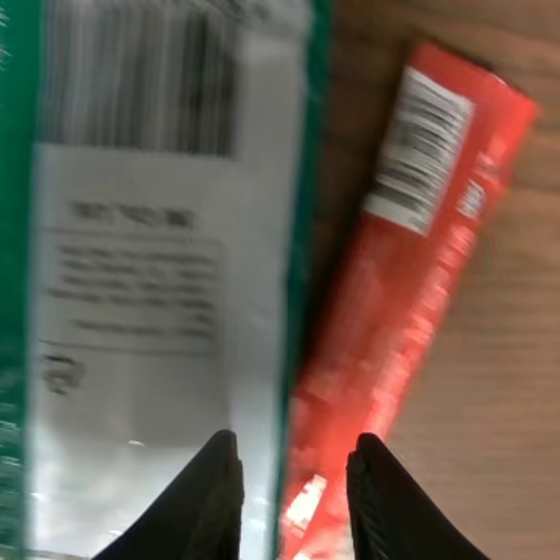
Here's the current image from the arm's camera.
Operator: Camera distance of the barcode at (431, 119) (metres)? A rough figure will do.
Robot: Roughly 0.11 m.
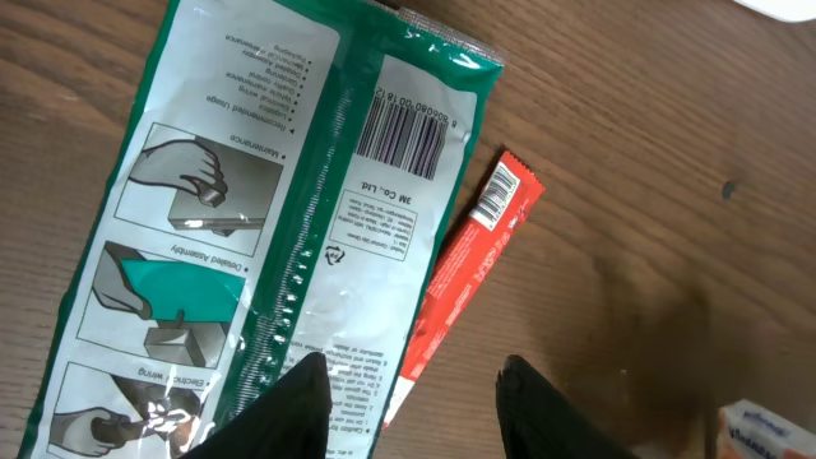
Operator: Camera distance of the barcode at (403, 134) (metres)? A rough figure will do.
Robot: Roughly 0.18 m.
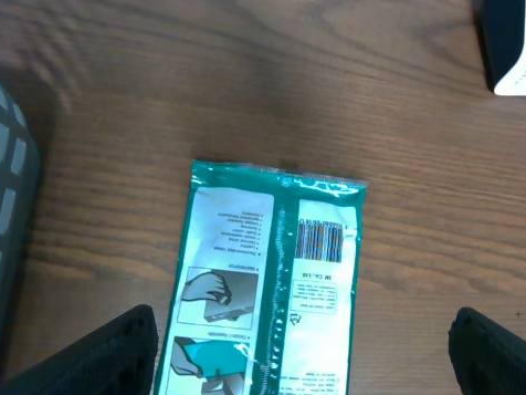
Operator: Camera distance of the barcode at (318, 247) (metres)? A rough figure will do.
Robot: Roughly 0.27 m.
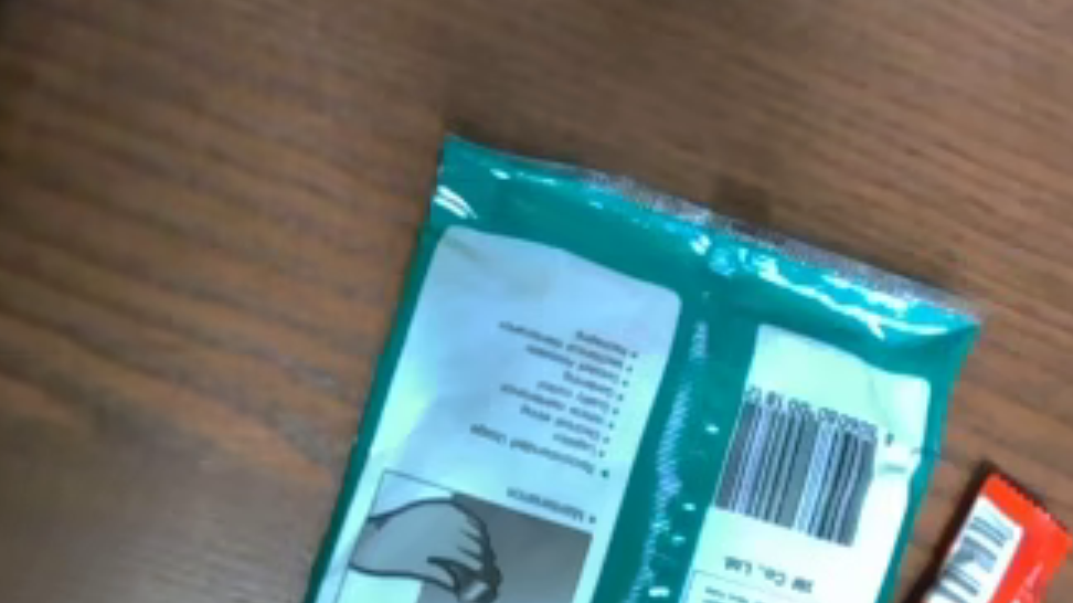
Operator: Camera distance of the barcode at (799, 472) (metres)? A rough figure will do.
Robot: Roughly 0.26 m.
